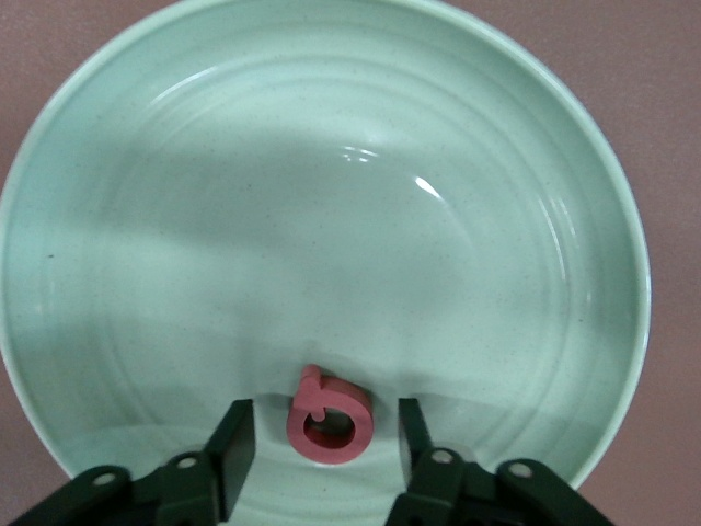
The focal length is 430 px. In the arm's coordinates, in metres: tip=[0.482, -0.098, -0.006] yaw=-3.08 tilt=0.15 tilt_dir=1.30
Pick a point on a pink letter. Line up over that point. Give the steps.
Pink letter: pixel (329, 414)
Going straight down, the gripper lands at: (325, 419)
Gap right in the image ≈ 0.002 m
Gap up in the image ≈ 0.006 m
Image right, in the arm's axes = (cos(yaw), sin(yaw)) = (cos(-3.08), sin(-3.08)) = (-0.998, -0.062)
Image up, in the arm's axes = (-sin(yaw), cos(yaw)) = (0.062, -0.998)
Move = gap right · image right + gap up · image up = 0.002 · (-0.998, -0.062) + 0.006 · (0.062, -0.998) = (-0.002, -0.006) m
Goal = tip + move = (0.482, -0.098) + (-0.002, -0.006) = (0.480, -0.104) m
Length of the move = √((-0.002)² + (-0.006)²) = 0.006 m
Lined up already (within 0.02 m)? 0.006 < 0.02, so yes
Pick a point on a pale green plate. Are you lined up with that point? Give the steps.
Pale green plate: pixel (329, 166)
Going straight down, the gripper lands at: (325, 419)
Gap right in the image ≈ 0.004 m
Gap up in the image ≈ 0.095 m
Image right, in the arm's axes = (cos(yaw), sin(yaw)) = (cos(-3.08), sin(-3.08)) = (-0.998, -0.062)
Image up, in the arm's axes = (-sin(yaw), cos(yaw)) = (0.062, -0.998)
Move = gap right · image right + gap up · image up = 0.004 · (-0.998, -0.062) + 0.095 · (0.062, -0.998) = (0.002, -0.095) m
Goal = tip + move = (0.482, -0.098) + (0.002, -0.095) = (0.484, -0.193) m
Length of the move = √(0.002² + (-0.095)²) = 0.095 m
Lined up (within 0.02 m)? 0.095 ≥ 0.02, so no
